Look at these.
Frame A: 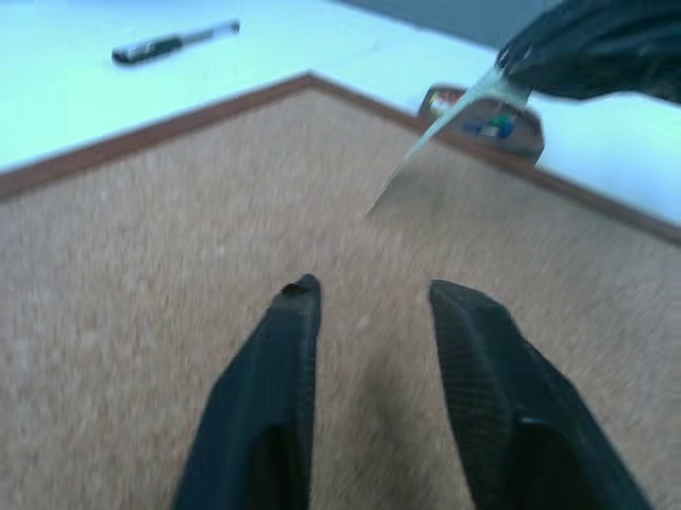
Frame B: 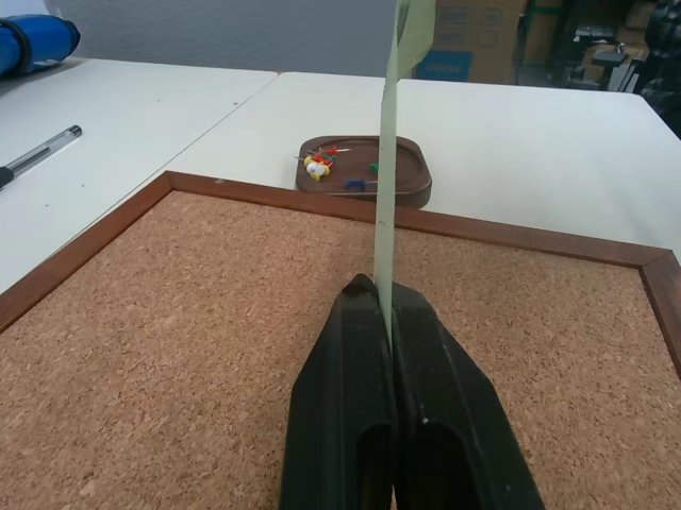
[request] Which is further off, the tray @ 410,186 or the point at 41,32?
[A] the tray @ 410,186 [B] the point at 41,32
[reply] B
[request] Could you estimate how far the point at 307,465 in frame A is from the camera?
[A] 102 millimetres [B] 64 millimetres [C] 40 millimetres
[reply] B
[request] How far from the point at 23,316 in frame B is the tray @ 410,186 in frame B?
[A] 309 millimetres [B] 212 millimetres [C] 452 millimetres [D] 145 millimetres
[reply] B
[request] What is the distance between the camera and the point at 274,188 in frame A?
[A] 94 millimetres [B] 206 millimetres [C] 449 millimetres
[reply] B
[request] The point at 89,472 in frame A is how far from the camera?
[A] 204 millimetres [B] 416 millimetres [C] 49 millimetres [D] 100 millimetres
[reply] D
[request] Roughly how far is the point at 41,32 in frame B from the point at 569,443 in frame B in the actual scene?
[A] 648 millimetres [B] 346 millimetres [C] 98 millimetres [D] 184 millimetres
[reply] A
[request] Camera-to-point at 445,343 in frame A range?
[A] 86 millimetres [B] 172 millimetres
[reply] A
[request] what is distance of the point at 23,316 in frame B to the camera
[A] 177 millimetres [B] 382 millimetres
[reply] A
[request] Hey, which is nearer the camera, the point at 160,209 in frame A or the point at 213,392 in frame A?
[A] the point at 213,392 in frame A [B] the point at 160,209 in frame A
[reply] A
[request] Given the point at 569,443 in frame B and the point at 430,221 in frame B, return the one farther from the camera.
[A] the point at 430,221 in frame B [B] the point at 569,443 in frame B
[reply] A
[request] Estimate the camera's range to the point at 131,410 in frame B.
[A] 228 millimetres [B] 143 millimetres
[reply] B
